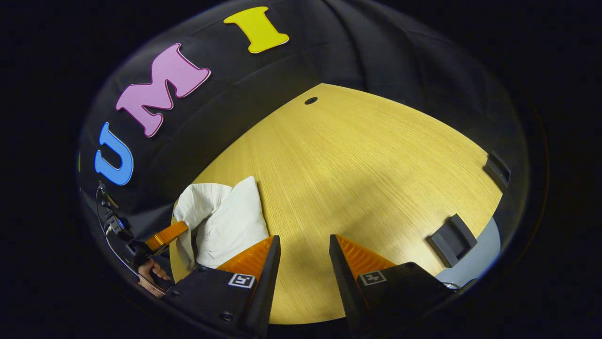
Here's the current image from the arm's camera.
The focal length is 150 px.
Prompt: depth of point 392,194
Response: Its depth is about 20.3 centimeters.

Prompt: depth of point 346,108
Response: Its depth is about 39.8 centimeters.

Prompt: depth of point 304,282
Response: Its depth is about 18.0 centimeters.

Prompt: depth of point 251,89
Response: Its depth is about 48.9 centimeters.

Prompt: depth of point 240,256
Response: Its depth is about 9.8 centimeters.

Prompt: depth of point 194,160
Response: Its depth is about 59.7 centimeters.

